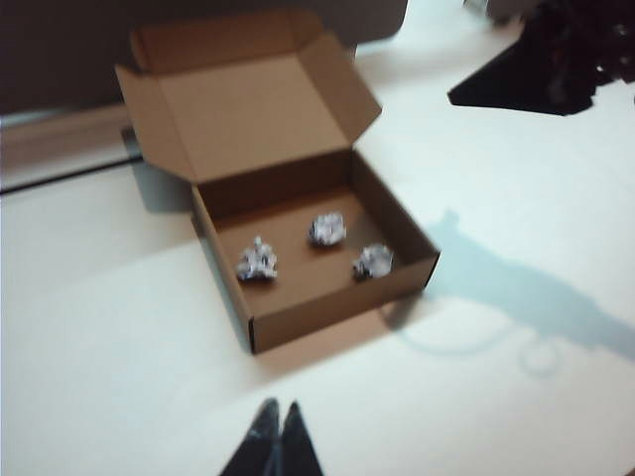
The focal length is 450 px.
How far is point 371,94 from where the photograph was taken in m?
0.56

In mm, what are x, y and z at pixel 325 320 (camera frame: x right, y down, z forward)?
(0, 82, 449)

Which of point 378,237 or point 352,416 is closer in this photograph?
point 352,416

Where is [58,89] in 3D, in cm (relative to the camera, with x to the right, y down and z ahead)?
(-36.6, -20.5, 61.9)

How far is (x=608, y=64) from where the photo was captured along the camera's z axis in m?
0.25

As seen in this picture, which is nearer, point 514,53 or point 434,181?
point 514,53

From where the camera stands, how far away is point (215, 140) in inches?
21.05

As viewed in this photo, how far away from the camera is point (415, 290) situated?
0.49 meters

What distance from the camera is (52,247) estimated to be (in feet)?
1.65

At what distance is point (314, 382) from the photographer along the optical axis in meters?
0.42

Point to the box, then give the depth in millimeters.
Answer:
(337, 302), 435 millimeters

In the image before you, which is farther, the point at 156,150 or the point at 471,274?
the point at 471,274

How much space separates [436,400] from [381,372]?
5.5 centimetres

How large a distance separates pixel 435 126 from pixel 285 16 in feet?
0.90

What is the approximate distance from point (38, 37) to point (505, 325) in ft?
2.14

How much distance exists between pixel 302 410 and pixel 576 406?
0.26 m

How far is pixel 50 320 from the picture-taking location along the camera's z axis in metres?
0.44

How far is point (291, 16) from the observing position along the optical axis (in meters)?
0.63
